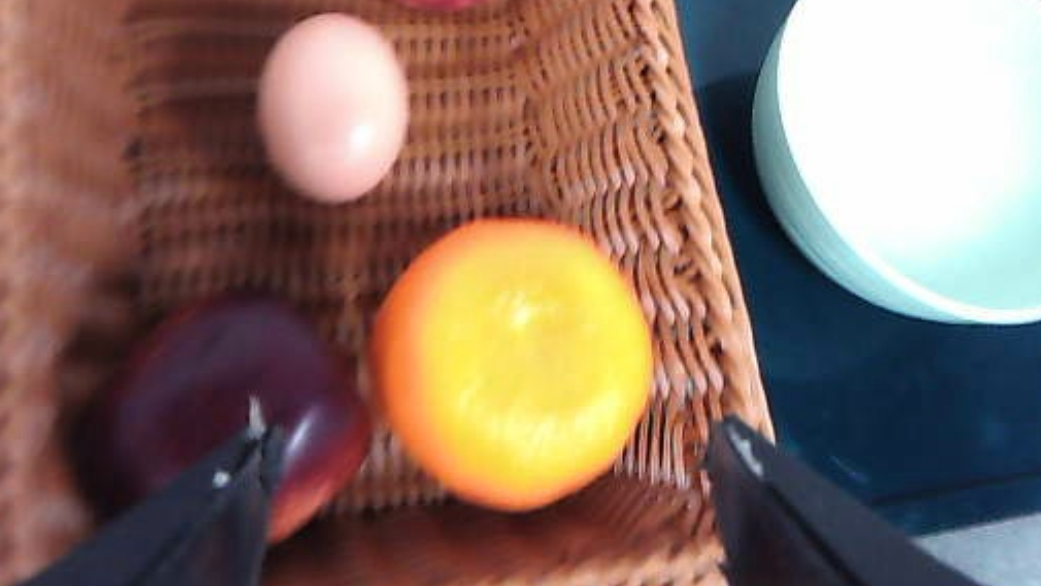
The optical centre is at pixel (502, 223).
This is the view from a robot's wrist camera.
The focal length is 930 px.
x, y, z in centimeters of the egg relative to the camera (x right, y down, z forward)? (-4.9, -3.8, 26.8)
